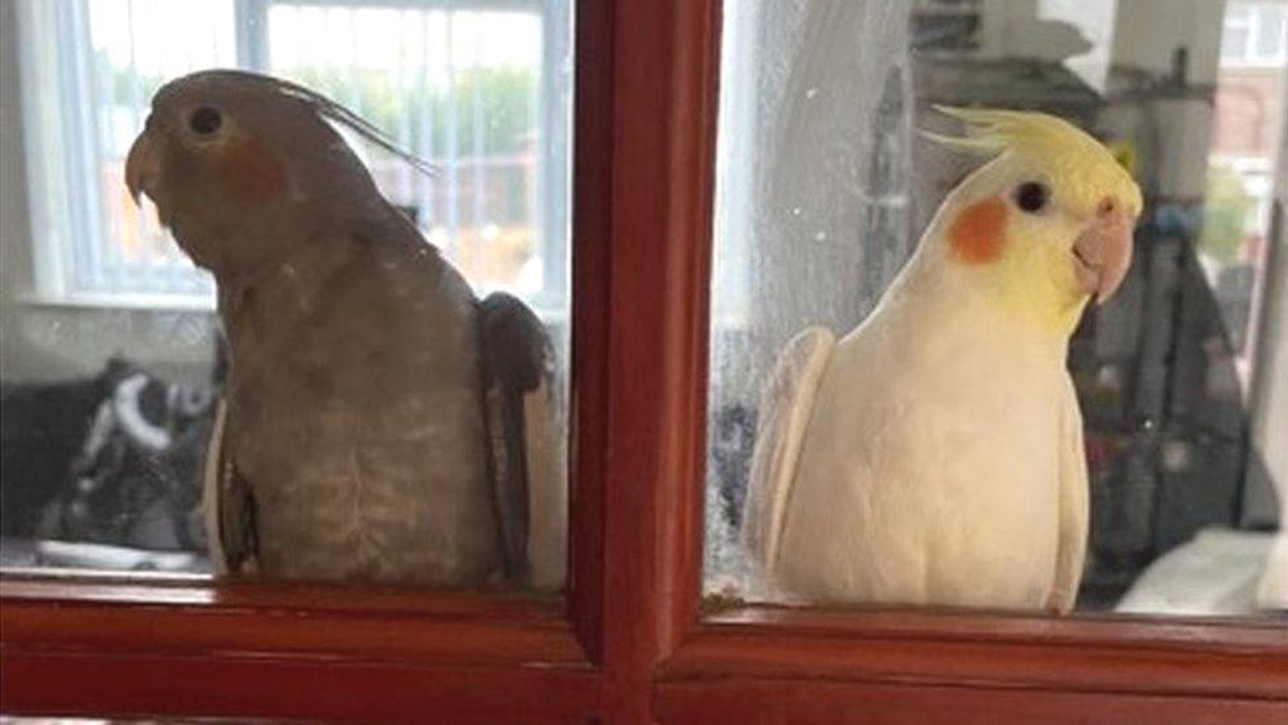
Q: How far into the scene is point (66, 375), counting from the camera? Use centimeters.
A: Close to 57.1 centimeters.
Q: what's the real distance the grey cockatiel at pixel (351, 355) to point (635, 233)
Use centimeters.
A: It's about 9.9 centimeters.
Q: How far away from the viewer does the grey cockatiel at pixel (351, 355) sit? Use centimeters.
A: I'd estimate 56.5 centimeters.
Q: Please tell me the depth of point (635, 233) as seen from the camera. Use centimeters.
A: About 50.2 centimeters.
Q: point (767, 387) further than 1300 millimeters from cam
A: No.
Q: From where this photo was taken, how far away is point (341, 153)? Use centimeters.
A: I'd say 56.6 centimeters.
